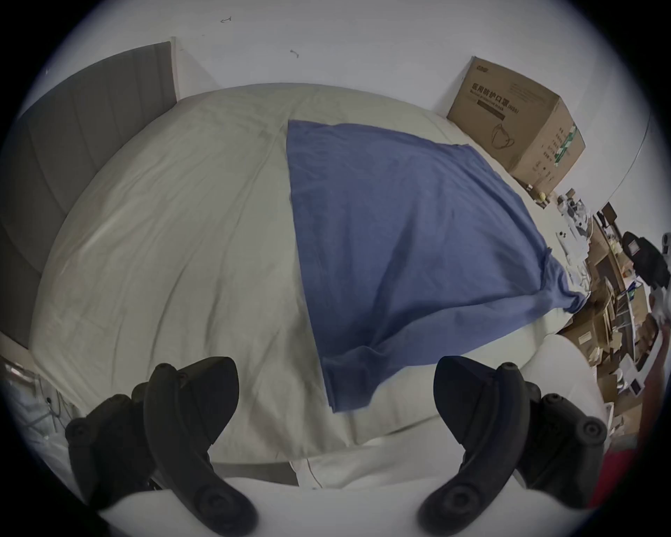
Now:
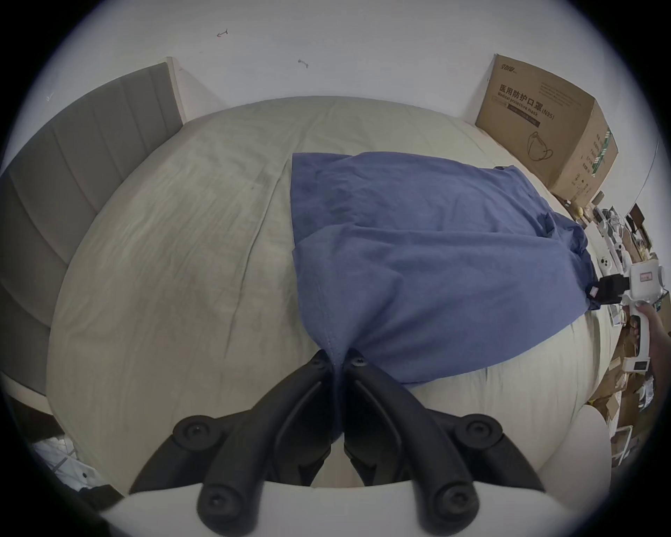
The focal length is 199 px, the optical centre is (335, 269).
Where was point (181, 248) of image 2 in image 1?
[199, 173]
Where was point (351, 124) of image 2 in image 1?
[332, 106]
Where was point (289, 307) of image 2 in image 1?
[288, 199]
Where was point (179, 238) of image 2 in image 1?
[197, 168]
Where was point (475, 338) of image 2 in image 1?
[422, 232]
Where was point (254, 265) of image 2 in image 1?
[262, 179]
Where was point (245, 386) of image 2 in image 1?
[253, 243]
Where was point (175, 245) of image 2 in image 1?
[194, 172]
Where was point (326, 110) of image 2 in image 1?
[312, 94]
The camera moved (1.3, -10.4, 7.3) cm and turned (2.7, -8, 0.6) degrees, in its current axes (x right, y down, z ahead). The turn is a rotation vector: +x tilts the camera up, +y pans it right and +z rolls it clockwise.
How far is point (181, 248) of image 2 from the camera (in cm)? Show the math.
In image 1: (199, 173)
Lens distortion: too large to triangulate
Depth by eye ≈ 18.7 cm
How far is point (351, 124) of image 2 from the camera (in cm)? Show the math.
In image 1: (332, 106)
Lens distortion: too large to triangulate
Depth by eye ≈ 40.4 cm
